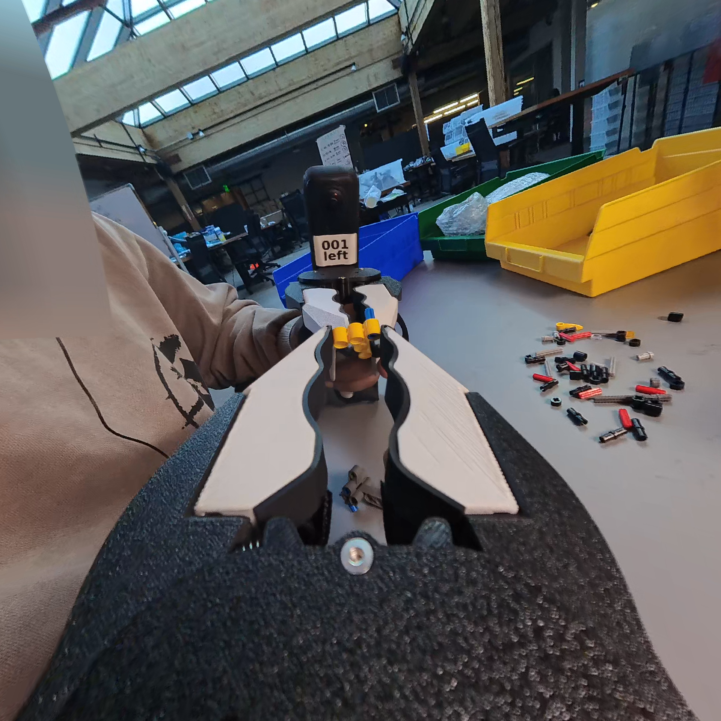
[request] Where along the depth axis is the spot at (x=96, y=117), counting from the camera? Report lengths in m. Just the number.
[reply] 4.284
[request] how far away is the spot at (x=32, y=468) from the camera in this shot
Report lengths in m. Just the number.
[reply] 0.165
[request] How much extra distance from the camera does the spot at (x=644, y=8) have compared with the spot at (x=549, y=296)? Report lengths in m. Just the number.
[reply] 3.144
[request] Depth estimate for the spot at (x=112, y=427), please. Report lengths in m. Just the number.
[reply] 0.211
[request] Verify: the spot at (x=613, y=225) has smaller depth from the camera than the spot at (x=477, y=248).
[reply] yes
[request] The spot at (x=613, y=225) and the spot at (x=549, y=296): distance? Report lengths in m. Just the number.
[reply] 0.099
